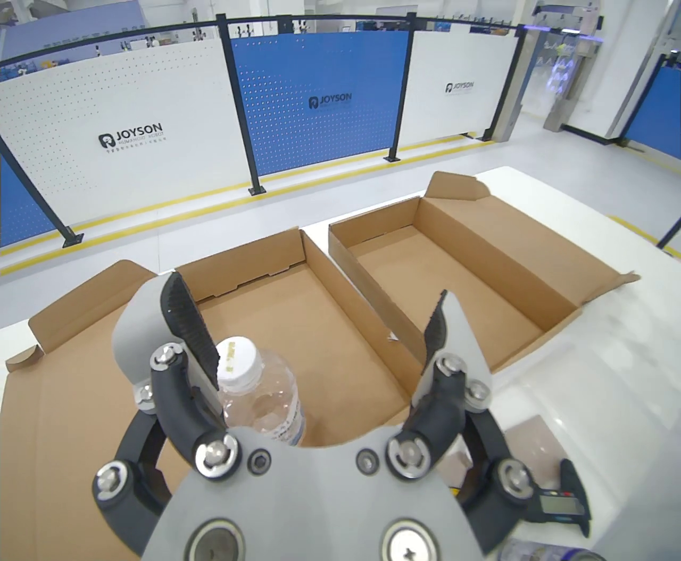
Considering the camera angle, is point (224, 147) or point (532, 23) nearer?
point (224, 147)

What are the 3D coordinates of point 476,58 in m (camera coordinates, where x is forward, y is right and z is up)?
(2.489, 1.626, 2.368)

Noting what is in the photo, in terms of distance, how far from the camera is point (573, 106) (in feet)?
10.815

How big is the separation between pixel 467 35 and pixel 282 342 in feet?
11.420

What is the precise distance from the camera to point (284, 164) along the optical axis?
2.287 metres

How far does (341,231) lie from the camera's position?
0.456 metres

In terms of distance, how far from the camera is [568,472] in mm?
242

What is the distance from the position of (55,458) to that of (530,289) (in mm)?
635

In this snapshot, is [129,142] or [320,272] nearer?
[320,272]

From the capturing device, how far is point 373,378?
1.069ft

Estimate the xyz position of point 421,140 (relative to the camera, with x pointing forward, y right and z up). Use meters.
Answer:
(2.871, 1.137, 1.651)

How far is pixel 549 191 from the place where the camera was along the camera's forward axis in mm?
650

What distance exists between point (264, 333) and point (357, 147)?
2.641 metres

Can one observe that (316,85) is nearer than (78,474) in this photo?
No

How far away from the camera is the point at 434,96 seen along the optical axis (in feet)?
8.408

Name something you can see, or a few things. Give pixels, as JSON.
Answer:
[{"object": "clear bottle", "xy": [257, 388]}]

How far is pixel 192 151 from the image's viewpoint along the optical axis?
188.5 cm

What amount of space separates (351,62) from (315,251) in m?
2.331
